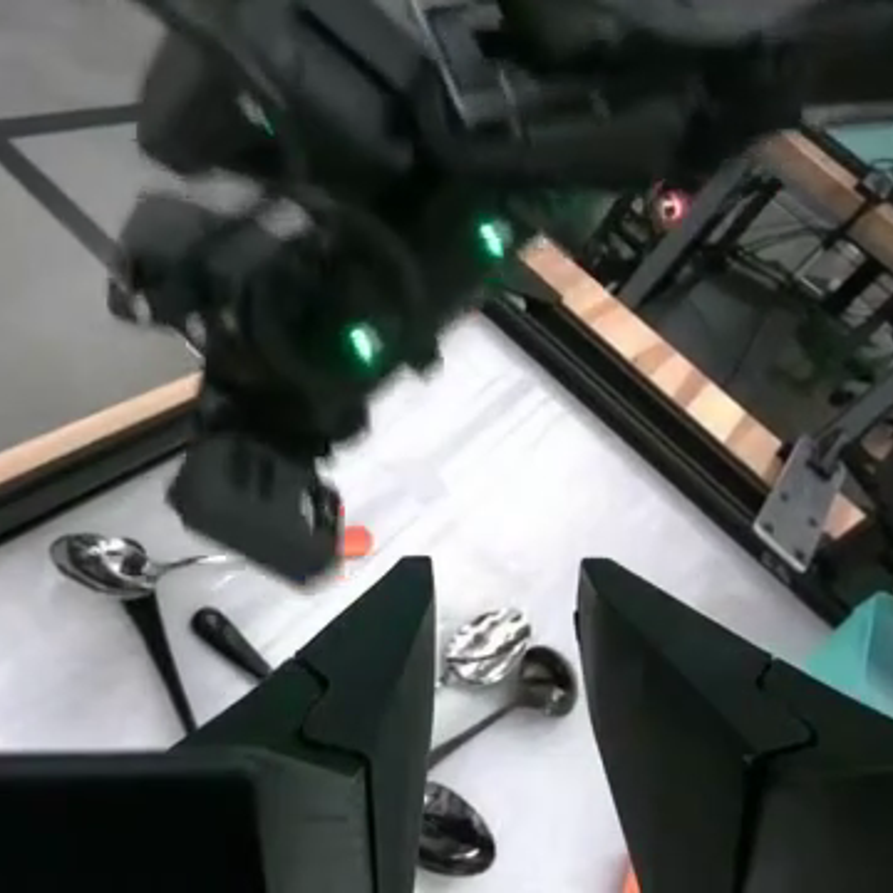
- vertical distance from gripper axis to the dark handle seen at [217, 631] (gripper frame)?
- down by 0.149 meters
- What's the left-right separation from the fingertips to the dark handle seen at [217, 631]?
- left by 0.111 meters
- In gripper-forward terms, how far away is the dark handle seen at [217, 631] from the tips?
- 0.225 meters
